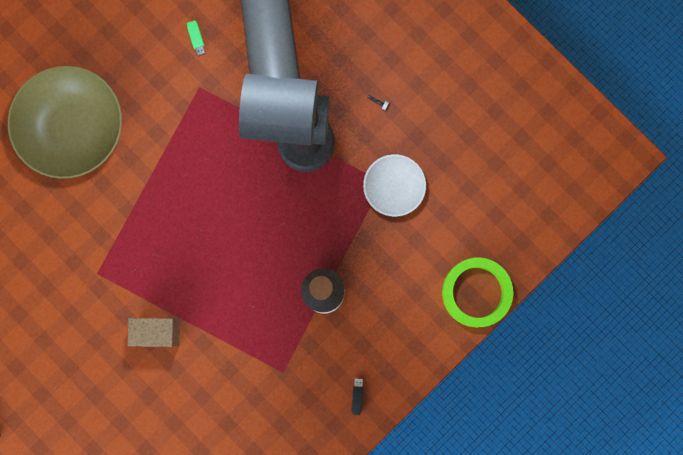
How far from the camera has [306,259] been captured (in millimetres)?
1551

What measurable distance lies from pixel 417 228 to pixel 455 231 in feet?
0.188

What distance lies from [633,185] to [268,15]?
2.445 feet

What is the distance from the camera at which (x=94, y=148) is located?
156.3cm

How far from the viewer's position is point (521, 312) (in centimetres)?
227.3

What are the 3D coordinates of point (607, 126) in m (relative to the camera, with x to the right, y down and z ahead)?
(0.409, -0.154, 1.569)

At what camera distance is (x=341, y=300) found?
1.406m

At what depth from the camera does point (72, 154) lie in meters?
1.565

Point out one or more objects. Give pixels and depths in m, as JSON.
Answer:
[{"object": "USB stick", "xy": [196, 38], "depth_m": 1.578}, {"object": "box", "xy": [154, 332], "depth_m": 1.476}]

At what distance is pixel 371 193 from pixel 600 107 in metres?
0.377

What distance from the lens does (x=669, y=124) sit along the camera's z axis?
2.313m

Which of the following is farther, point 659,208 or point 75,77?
point 659,208

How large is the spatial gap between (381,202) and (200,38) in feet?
1.238

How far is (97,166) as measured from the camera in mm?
1524

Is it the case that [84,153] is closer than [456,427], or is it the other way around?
[84,153]

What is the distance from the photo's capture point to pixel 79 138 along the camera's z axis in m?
1.568

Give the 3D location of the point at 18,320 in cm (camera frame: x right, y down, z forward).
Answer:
(-48.7, 14.1, 154.5)
